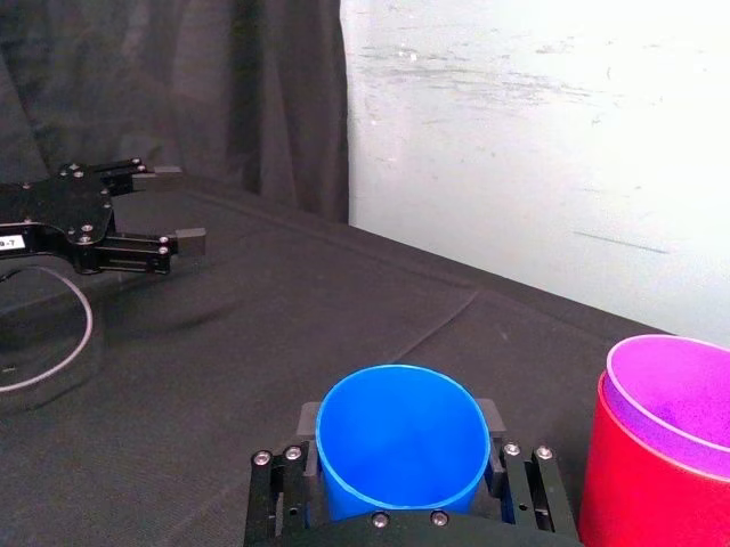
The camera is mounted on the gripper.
<question>Which is closer to where the photo was taken from, the surface at (x=665, y=320) or the surface at (x=276, y=423)?</question>
<answer>surface at (x=276, y=423)</answer>
<question>Measured from the camera, is the surface at (x=202, y=101) farther than the surface at (x=8, y=383)?</question>
<answer>Yep</answer>
<question>Work out which of the surface at (x=48, y=24) and the surface at (x=226, y=82) is closer to the camera.</question>
<answer>surface at (x=48, y=24)</answer>
